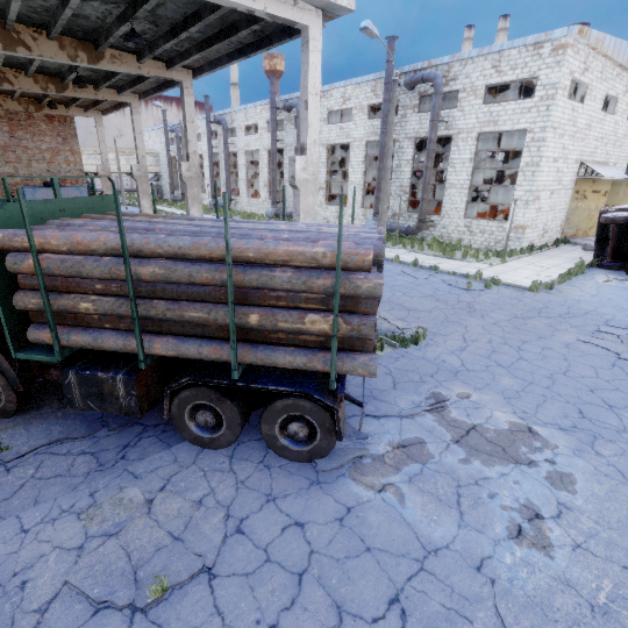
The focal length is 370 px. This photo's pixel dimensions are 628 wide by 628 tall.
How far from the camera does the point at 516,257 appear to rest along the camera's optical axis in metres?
22.0

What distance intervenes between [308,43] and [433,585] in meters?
10.5

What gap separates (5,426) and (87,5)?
10.1 m

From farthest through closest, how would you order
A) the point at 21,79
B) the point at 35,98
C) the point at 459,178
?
the point at 459,178 → the point at 35,98 → the point at 21,79

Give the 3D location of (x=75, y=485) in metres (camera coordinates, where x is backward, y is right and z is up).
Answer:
(-5.45, -3.67, -2.63)

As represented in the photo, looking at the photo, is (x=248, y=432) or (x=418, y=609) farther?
(x=248, y=432)

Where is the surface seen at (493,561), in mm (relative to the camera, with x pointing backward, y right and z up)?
(-4701, 2218, -3080)

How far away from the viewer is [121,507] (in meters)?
5.09

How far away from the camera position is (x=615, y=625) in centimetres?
407

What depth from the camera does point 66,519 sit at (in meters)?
4.90

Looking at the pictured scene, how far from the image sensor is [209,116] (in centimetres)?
4493

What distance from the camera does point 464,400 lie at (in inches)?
318

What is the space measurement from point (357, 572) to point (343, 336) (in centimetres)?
287

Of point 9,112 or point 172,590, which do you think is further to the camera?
point 9,112

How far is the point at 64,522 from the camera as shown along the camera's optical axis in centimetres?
485

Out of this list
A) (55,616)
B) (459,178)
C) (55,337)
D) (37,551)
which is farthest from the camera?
(459,178)

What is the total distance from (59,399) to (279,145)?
1406 inches

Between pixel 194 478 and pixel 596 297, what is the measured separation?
54.4 ft

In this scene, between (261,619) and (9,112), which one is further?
(9,112)

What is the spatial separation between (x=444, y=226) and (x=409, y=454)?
23.2m

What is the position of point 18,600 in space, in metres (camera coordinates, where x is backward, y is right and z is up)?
(-3.92, -3.32, -3.21)

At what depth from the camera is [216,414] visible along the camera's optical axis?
617 cm

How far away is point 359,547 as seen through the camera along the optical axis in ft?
15.6
